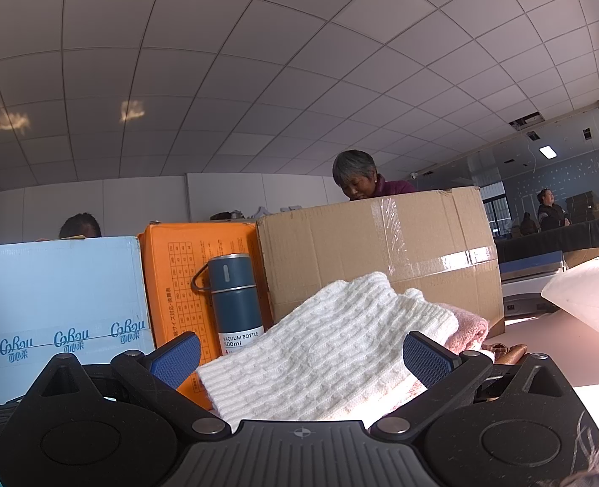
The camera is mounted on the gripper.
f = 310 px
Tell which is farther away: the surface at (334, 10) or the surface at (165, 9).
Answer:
The surface at (334, 10).
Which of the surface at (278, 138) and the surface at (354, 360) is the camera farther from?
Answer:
The surface at (278, 138).
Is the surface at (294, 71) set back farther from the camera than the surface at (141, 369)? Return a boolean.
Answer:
True
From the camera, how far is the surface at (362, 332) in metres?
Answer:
0.31 metres.
